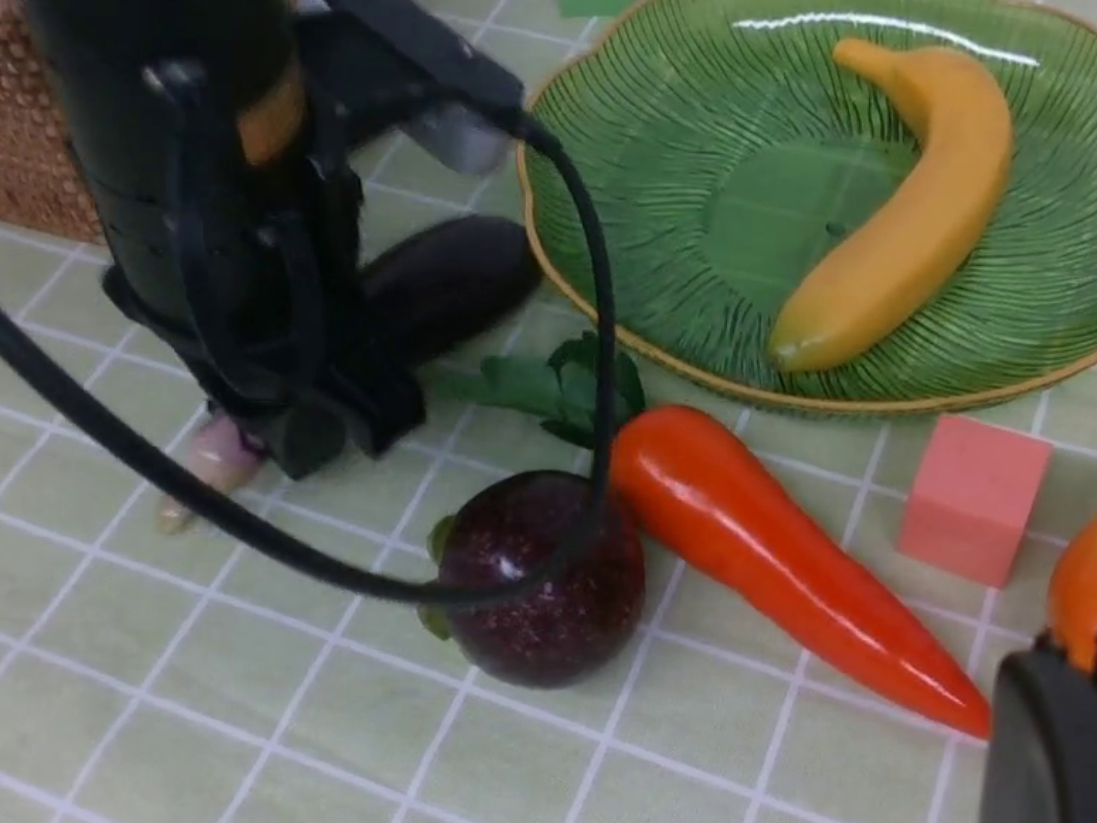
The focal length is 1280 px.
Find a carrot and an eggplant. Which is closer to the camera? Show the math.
Carrot: at (715, 509), depth ≈ 39.7 cm
Eggplant: at (457, 275), depth ≈ 45.9 cm
Depths: 39.7 < 45.9
Closer: carrot
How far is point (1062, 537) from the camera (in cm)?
42.0
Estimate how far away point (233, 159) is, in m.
0.30
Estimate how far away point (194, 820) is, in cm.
37.9
